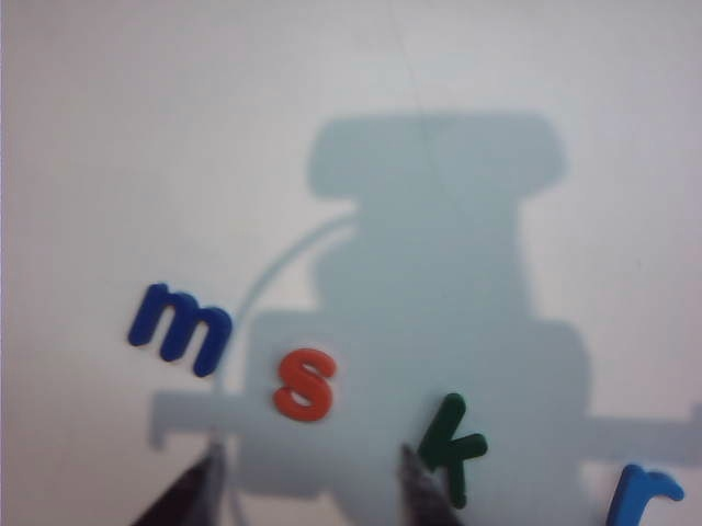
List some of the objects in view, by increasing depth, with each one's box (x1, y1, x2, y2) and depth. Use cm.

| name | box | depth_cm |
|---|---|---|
| red letter s | [273, 348, 336, 422] | 17.0 |
| dark blue letter m | [128, 284, 233, 377] | 17.4 |

